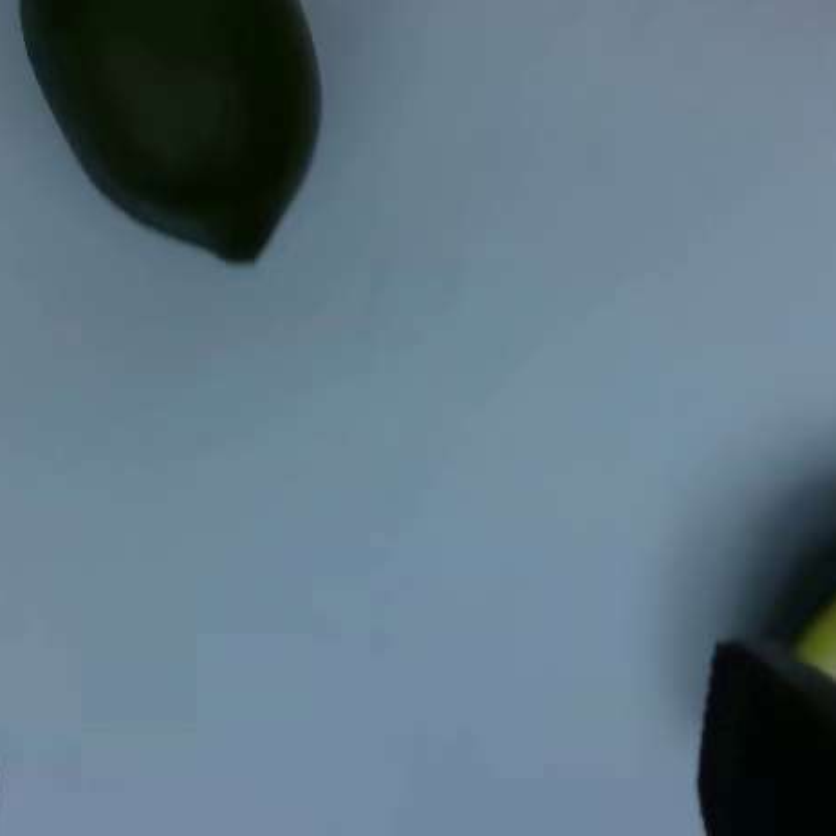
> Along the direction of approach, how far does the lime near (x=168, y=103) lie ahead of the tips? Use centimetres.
13.0
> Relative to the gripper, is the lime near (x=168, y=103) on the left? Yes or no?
yes
